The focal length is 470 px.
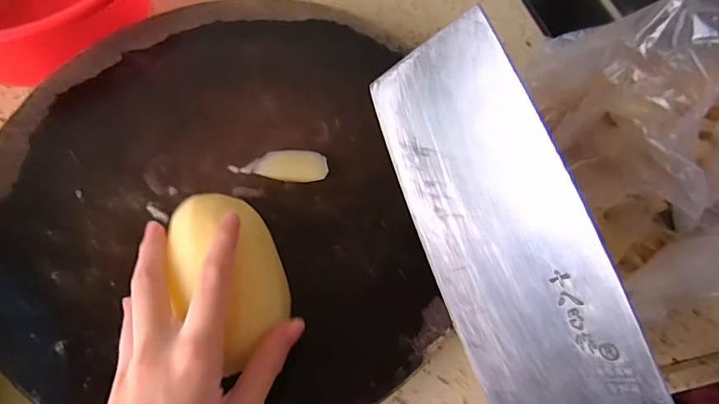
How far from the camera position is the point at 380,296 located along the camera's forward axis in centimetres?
26.9

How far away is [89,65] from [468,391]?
0.354 metres

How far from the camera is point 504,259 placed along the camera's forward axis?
22.7 cm

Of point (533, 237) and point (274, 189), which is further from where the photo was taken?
point (274, 189)

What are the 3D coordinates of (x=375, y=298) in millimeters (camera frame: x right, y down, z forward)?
(9, 55, 268)

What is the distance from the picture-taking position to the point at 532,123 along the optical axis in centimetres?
20.0

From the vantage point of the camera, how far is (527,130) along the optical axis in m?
0.202

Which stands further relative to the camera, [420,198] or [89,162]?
[89,162]

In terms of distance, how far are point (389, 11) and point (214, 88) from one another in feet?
0.664

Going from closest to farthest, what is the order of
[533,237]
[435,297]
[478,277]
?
[533,237] < [478,277] < [435,297]

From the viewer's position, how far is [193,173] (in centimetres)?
30.8

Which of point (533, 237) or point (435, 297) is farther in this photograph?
point (435, 297)

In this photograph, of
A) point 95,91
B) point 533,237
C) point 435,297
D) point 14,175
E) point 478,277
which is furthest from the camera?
point 95,91

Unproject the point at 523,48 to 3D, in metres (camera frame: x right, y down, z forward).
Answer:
(0.148, -0.139, 0.437)

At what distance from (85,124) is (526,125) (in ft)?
0.955

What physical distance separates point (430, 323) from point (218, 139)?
0.618ft

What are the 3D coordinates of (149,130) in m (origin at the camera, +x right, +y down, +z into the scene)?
(-0.148, -0.050, 0.325)

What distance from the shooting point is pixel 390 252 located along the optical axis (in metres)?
0.282

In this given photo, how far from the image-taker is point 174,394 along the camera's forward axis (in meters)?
0.186

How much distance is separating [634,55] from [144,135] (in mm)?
319

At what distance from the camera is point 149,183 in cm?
30.2

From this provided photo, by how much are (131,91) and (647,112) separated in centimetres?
34.3

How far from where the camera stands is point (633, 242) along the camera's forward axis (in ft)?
1.060
